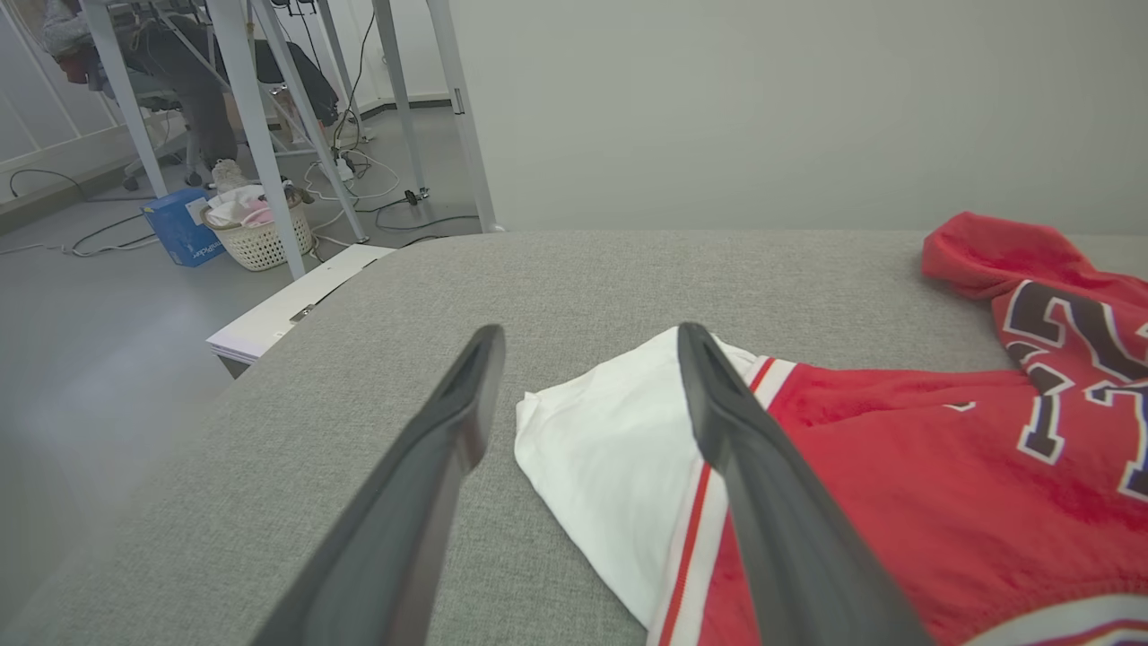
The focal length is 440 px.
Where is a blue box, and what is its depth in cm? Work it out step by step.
Pixel: (173, 213)
Opposite edges: (171, 194), (201, 263)
Size in pixels = √((201 - 171)² + (263 - 194)²) = 75 px
True size ≈ 21.3 cm
Distance = focal length · true size / size in pixels = 440 · 21.3 / 75 = 125.0 cm
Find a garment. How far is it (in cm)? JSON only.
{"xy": [978, 465], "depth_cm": 15.7}
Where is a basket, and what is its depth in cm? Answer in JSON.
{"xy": [253, 245], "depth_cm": 118.3}
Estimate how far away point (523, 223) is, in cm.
72.3
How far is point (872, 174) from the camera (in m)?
0.55
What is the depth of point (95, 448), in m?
0.77
